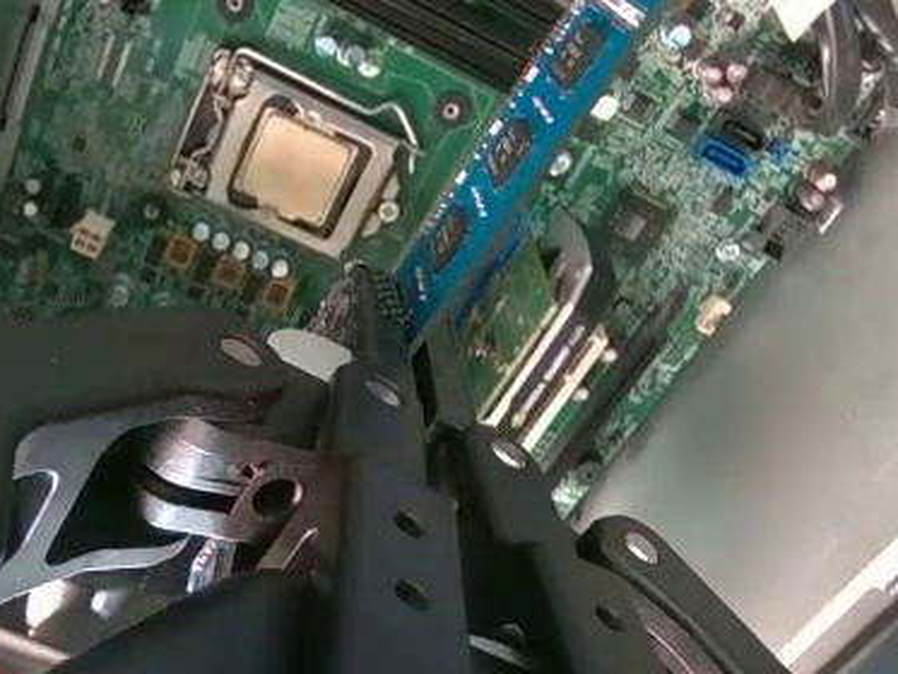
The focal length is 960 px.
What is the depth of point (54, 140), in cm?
32.0
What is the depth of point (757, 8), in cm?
28.1
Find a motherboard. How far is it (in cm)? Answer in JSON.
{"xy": [302, 25], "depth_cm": 29.4}
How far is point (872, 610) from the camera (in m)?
0.20
